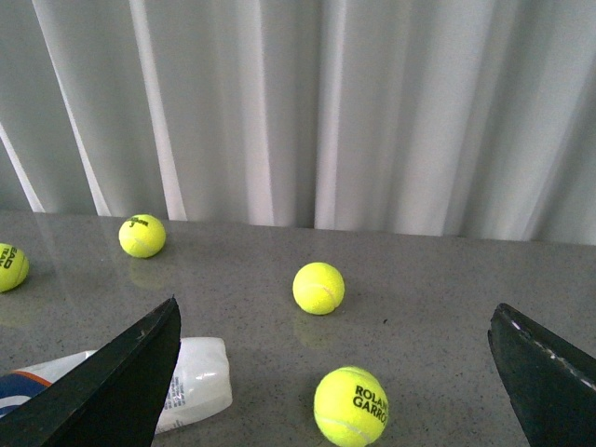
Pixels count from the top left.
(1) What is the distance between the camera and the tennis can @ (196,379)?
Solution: 33.7 cm
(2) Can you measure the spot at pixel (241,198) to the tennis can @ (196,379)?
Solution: 40.3 cm
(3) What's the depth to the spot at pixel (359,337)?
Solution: 45.4 cm
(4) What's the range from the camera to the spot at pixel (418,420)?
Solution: 36.1 cm
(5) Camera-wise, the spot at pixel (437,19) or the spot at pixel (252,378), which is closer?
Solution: the spot at pixel (252,378)
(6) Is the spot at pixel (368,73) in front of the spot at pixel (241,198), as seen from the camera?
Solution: yep
